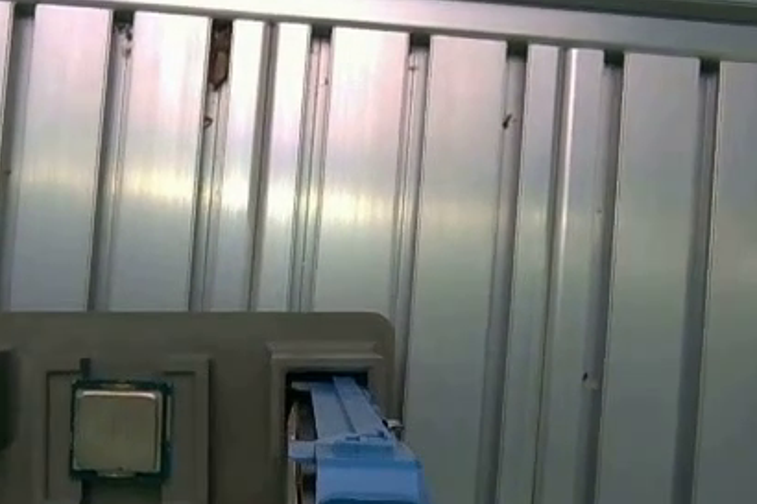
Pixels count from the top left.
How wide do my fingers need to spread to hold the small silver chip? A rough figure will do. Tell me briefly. About 33 mm across.
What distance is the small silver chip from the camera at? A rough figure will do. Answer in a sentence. It's roughly 269 mm from the lens.
